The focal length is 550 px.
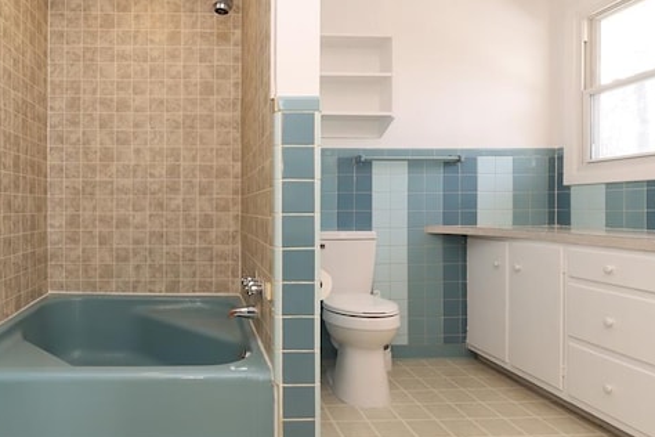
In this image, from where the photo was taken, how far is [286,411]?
175cm

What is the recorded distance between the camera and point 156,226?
3.12 meters

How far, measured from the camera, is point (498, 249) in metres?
3.05

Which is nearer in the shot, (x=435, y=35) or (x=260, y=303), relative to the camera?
(x=260, y=303)

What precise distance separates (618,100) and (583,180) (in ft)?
1.54

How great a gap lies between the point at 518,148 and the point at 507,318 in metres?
1.14

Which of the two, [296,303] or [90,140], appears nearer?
[296,303]

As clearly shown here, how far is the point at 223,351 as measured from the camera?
2.36m

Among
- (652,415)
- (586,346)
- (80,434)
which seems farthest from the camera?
(586,346)

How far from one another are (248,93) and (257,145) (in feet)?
1.98

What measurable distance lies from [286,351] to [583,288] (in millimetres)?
1358

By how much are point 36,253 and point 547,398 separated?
268cm

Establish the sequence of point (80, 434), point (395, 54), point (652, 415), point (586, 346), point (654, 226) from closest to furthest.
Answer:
point (80, 434)
point (652, 415)
point (586, 346)
point (654, 226)
point (395, 54)

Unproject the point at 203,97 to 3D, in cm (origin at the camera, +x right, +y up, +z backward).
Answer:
(-71, 69, -316)

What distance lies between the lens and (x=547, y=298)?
2613 mm

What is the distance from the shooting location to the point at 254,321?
2.35 metres

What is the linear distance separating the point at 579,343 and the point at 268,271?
1.41 m

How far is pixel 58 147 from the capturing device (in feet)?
10.00

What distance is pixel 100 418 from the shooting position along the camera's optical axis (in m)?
1.70

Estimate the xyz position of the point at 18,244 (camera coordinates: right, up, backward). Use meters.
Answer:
(-1.49, -0.12, -2.57)

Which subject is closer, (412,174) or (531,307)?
(531,307)

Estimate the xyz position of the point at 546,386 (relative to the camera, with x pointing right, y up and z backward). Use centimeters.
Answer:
(101, -78, -262)

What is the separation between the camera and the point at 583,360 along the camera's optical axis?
2.36 metres
